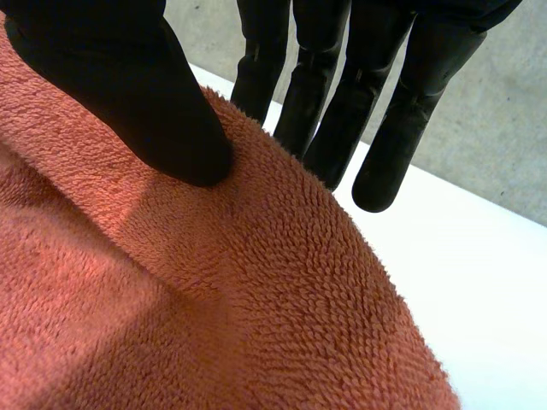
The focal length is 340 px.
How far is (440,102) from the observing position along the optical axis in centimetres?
50.3

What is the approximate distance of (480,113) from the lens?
48.3 centimetres

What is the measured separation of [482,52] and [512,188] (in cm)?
20.1

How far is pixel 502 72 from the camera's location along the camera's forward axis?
458 mm

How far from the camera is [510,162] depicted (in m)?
0.486

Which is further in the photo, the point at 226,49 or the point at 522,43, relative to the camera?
the point at 226,49

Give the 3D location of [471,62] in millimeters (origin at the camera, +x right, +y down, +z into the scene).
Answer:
(283, -197, 470)

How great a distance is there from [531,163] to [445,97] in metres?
0.152

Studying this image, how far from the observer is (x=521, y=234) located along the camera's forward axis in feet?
1.469

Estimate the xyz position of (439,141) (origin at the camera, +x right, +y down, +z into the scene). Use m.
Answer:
(0.262, -0.094, 0.518)

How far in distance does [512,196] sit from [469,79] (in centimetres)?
18.5

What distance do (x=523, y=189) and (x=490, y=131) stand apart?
98 mm

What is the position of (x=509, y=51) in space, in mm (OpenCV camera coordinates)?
(322, -203, 449)

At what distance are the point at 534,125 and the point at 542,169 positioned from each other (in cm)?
6.5

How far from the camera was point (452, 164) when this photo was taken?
0.520 meters

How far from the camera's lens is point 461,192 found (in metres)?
0.504

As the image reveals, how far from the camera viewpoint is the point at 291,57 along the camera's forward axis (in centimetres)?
57.8

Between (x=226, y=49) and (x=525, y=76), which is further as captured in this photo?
(x=226, y=49)

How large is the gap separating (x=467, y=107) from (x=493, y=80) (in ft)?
0.146

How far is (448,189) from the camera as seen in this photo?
0.501 m
